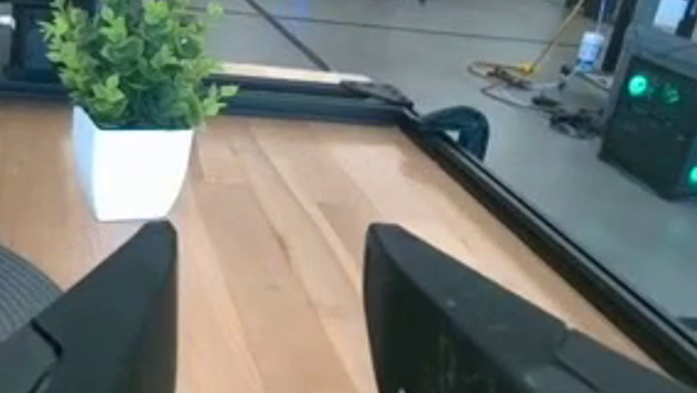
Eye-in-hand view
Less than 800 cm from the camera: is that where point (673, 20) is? Yes
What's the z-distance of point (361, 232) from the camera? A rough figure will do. 60 cm
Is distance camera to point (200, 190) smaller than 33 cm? No
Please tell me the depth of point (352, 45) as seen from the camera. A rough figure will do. 381 cm
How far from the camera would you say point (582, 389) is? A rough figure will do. 7 cm
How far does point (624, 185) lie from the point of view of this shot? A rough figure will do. 381 cm
